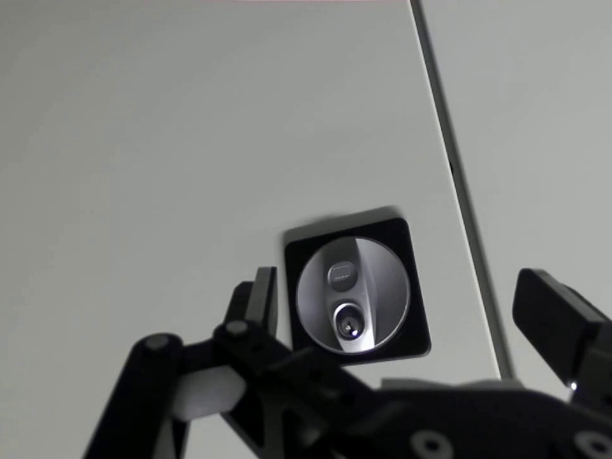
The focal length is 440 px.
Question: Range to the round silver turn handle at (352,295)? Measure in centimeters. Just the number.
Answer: 26.6

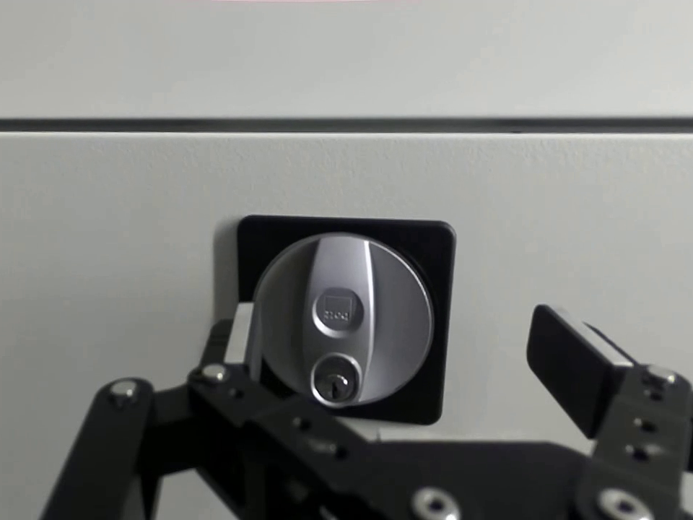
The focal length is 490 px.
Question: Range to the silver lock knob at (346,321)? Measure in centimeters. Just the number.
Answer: 20.8

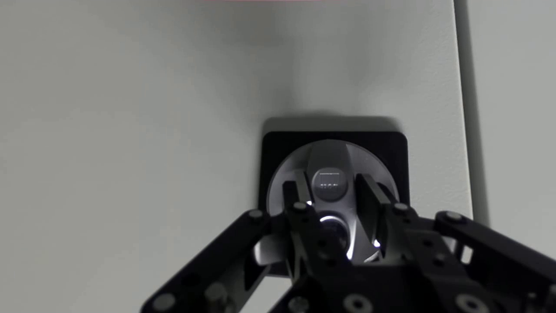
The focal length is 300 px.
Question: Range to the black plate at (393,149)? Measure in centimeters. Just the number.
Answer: 18.0

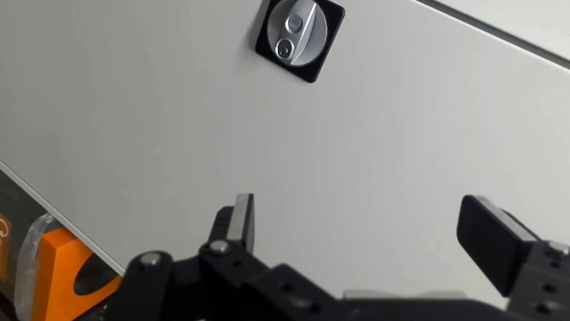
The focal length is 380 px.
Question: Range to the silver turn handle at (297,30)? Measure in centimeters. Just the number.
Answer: 42.2

